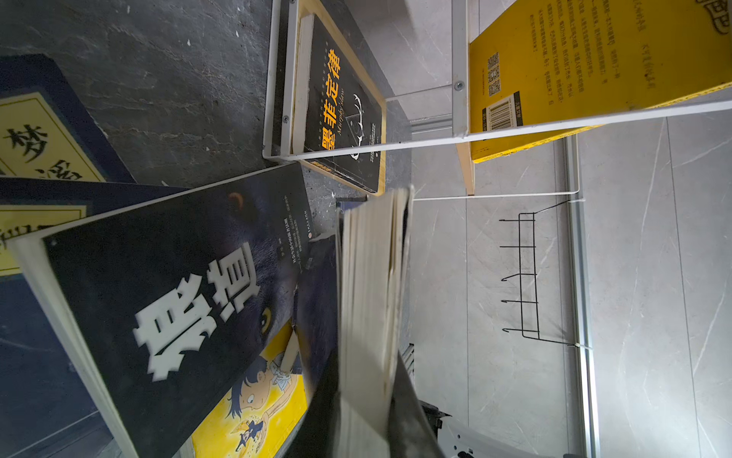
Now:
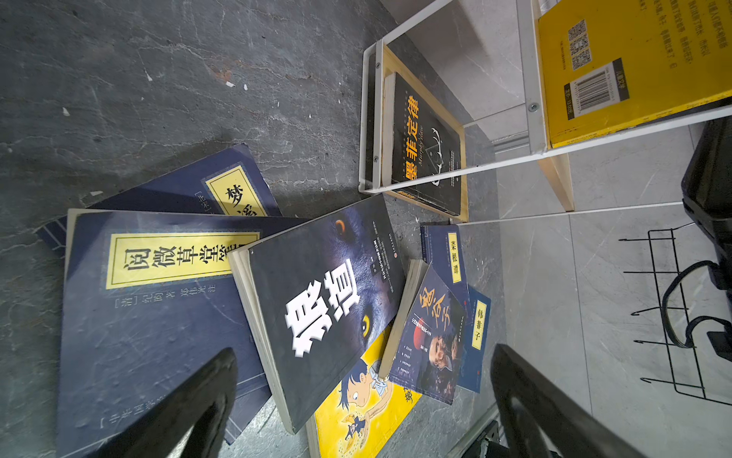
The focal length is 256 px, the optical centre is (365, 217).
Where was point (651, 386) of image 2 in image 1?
[508, 334]
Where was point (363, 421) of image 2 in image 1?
[259, 424]
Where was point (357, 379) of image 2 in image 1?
[253, 380]
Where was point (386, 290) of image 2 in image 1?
[294, 275]
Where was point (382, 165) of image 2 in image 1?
[293, 128]
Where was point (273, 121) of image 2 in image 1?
[117, 35]
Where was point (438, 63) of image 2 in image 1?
[364, 24]
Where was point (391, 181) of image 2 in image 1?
[304, 149]
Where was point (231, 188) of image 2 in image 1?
[19, 129]
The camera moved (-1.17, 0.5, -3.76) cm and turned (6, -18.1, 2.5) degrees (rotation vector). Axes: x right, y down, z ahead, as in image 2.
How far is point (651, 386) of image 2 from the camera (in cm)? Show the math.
Match in image 1: (508, 334)
Lens distortion: small, but non-square pixels can throw off triangulation
Estimated depth ≈ 60.9 cm
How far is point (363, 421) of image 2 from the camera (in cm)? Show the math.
Match in image 1: (259, 424)
Lens distortion: small, but non-square pixels can throw off triangulation
Estimated depth ≈ 28.6 cm
